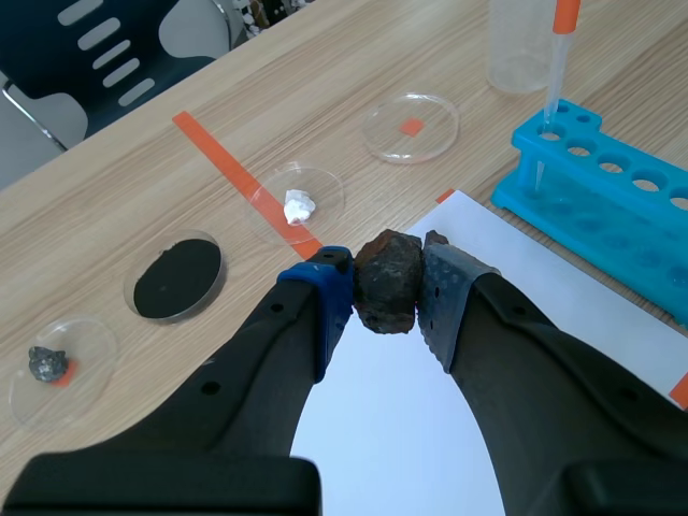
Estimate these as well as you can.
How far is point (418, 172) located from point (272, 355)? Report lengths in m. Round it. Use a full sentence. The 3D distance between point (418, 172) and point (272, 355) comes to 0.32 m.
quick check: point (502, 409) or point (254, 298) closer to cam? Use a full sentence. Between point (502, 409) and point (254, 298), the one closer to the camera is point (502, 409).
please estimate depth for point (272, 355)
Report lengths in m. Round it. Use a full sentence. The depth of point (272, 355) is 0.09 m.
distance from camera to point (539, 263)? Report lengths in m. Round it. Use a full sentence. Measured from the camera, point (539, 263) is 0.31 m away.
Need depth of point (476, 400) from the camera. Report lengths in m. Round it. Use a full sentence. As far as I can tell, point (476, 400) is 0.11 m from the camera.
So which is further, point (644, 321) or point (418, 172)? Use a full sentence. Between point (644, 321) and point (418, 172), the greater distance from the camera belongs to point (418, 172).
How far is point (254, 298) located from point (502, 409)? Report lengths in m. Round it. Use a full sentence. The Euclidean distance from point (254, 298) to point (502, 409) measures 0.27 m.
